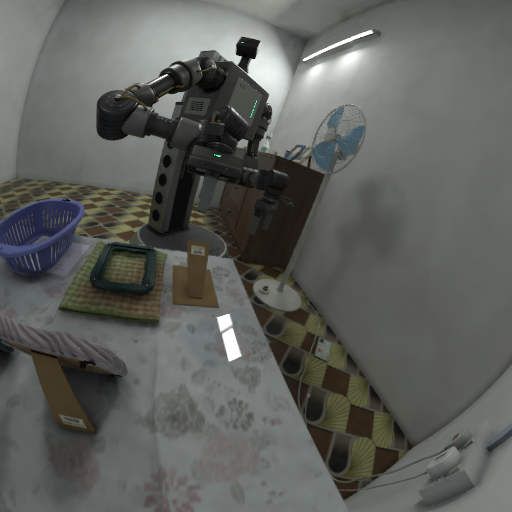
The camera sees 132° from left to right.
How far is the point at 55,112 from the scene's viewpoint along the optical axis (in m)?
1.449

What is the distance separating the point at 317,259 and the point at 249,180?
754mm

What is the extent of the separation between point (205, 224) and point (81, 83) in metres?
2.357

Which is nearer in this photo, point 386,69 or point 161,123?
point 161,123

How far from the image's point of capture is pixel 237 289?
55.9 centimetres

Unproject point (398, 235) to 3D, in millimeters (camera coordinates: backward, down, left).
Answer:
(-910, -98, -682)

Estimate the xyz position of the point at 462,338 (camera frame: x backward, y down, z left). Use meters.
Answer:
(-0.540, 0.313, -0.783)

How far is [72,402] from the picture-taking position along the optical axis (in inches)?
5.38

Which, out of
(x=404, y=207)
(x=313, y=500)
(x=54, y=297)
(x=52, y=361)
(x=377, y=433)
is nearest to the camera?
(x=52, y=361)

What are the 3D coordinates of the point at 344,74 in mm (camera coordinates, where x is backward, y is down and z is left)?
(-1294, -1494, -728)

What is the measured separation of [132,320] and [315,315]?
116.6 centimetres

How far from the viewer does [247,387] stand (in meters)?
0.315

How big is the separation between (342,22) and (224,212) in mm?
2534

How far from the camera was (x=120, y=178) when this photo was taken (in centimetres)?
218.5

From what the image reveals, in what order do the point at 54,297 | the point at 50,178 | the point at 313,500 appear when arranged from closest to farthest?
the point at 313,500 < the point at 54,297 < the point at 50,178

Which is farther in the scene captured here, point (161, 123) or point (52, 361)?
point (161, 123)

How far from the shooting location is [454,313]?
598 millimetres

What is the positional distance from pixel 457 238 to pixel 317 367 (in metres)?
0.841

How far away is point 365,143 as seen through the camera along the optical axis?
3.719 ft

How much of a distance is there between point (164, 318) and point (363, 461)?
34.16 inches

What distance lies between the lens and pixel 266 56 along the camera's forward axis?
191.5 cm

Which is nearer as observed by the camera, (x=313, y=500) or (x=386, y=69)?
(x=313, y=500)

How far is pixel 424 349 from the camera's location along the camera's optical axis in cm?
68.5
